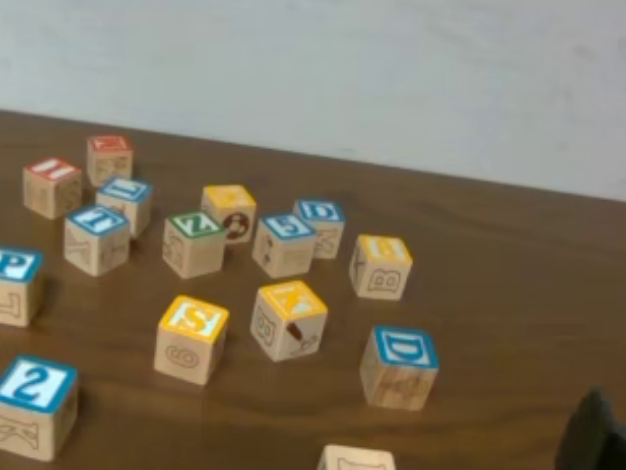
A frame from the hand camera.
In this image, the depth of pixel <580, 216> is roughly 64 cm.
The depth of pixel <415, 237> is 53 cm.
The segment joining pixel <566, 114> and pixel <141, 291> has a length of 44 cm.
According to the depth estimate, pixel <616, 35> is 60 cm from the camera.
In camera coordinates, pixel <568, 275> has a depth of 53 cm.
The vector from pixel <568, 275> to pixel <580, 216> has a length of 12 cm.
